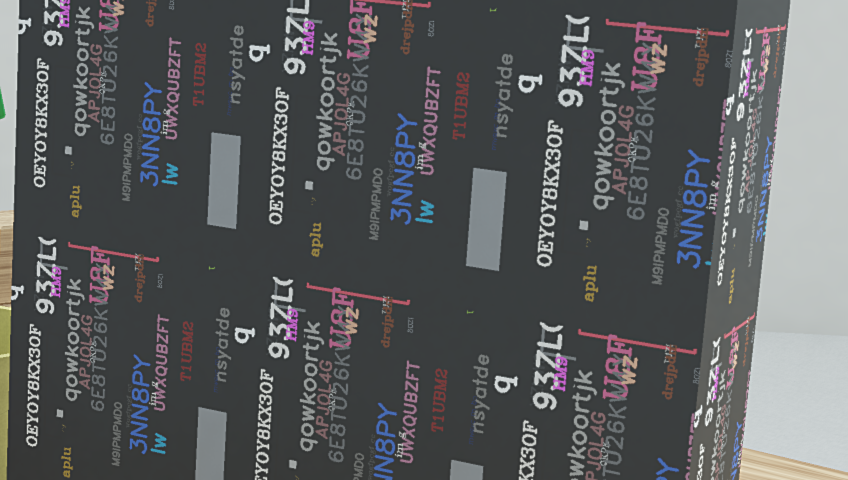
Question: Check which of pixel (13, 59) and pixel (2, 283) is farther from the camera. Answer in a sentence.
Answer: Of the two, pixel (13, 59) and pixel (2, 283), the farther is pixel (13, 59).

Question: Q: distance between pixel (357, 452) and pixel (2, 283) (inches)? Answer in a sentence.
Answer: A string stretched from pixel (357, 452) to pixel (2, 283) would measure 21in.

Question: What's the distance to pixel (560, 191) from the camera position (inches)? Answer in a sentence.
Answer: From where the picture was taken, pixel (560, 191) is about 18in away.

